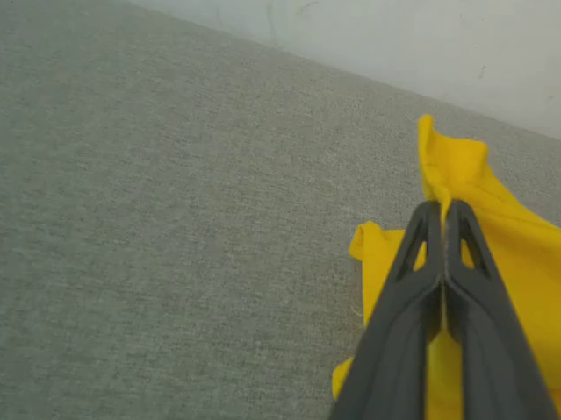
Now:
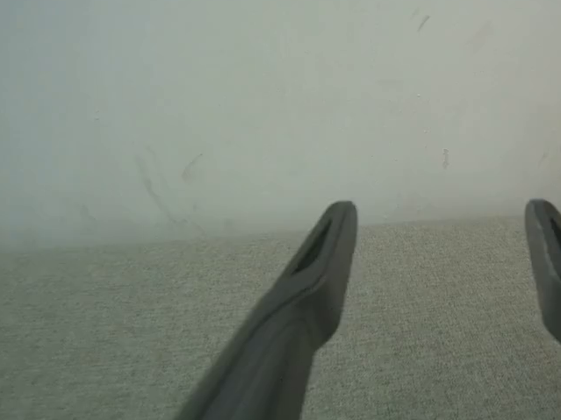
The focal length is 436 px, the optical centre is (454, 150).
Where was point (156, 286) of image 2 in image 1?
[298, 74]
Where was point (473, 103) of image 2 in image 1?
[517, 38]
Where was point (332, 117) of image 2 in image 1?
[417, 9]
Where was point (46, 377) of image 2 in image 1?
[249, 96]
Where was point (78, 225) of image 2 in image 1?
[208, 19]
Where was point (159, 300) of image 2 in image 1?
[303, 82]
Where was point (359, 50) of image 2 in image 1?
out of view
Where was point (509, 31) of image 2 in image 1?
out of view
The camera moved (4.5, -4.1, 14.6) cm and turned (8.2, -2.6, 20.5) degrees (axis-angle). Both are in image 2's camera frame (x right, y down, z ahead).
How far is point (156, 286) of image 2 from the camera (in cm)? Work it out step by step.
In image 1: (298, 74)
Lens distortion: small
With the camera's turn undone = (298, 74) rotated by (-8.2, 2.6, -20.5) degrees = (315, 191)
Parallax in x = 315 - 156 = 159 px
Pixels from centre = 315 - 454 = -139 px
Depth = (focal length * move right - pixels from centre * move ahead) / parallax = (436 * 4.5 - (-139) * 14.6) / 159 = (1962 - (-2029.4)) / 159 = 3991.4 / 159 = 25.1 cm
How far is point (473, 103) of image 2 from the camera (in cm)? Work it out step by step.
In image 1: (517, 38)
Lens distortion: small
With the camera's turn undone = (517, 38) rotated by (-8.2, 2.6, -20.5) degrees = (503, 83)
Parallax in x = 503 - 473 = 30 px
Pixels from centre = 503 - 454 = 49 px
Depth = (focal length * move right - pixels from centre * move ahead) / parallax = (436 * 4.5 - 49 * 14.6) / 30 = (1962 - 715.4) / 30 = 1246.6 / 30 = 41.6 cm
